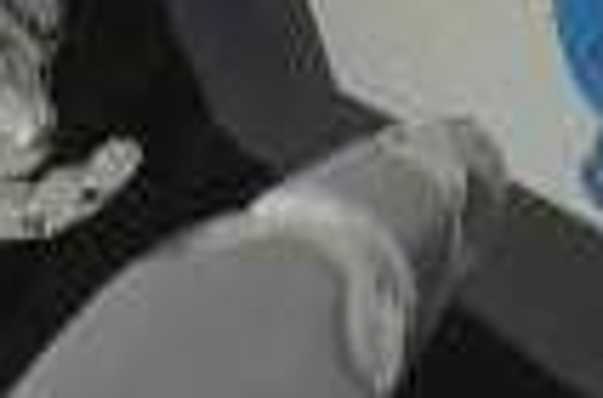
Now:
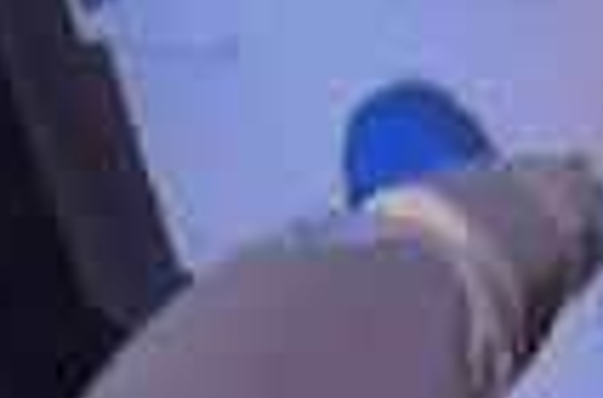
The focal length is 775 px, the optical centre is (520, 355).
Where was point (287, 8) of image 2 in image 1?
out of view
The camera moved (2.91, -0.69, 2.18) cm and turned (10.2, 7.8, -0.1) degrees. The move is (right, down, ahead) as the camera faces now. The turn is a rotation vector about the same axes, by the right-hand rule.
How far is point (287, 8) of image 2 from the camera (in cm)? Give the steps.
Match in image 1: out of view, so can't triangulate
Depth by eye ≈ 21.1 cm
